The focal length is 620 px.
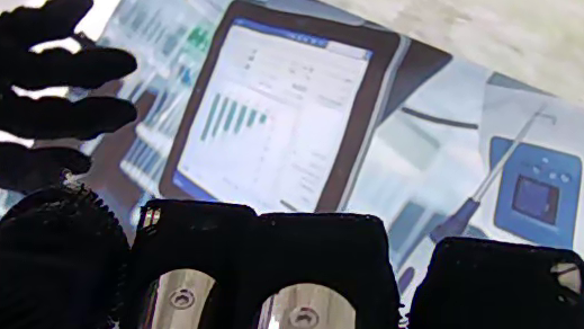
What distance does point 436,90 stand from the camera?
0.77 meters

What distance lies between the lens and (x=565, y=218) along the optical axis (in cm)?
61.2

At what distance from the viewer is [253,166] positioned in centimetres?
91.1

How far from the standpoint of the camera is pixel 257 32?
102.4 centimetres

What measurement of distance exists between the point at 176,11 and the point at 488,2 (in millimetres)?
786

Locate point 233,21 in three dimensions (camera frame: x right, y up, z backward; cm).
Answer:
(-9.6, 23.4, -107.2)

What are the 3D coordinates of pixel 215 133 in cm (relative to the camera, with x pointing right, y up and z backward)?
(-11.9, 4.6, -98.8)

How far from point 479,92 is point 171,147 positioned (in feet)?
1.72

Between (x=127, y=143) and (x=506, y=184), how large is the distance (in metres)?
0.69

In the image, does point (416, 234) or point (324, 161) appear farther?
point (324, 161)

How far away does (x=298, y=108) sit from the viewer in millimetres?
901

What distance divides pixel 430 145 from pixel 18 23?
51.0cm

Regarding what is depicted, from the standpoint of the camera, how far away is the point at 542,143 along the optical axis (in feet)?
2.17

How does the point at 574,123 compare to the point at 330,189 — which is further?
the point at 330,189

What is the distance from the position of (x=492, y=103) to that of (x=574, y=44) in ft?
0.82

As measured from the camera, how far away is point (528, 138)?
675mm

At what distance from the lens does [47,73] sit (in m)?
0.34

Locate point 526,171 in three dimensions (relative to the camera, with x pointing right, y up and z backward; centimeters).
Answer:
(25.3, -0.9, -66.0)

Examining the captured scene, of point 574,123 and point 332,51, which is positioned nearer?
point 574,123

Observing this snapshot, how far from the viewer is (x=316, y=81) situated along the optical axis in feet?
2.96
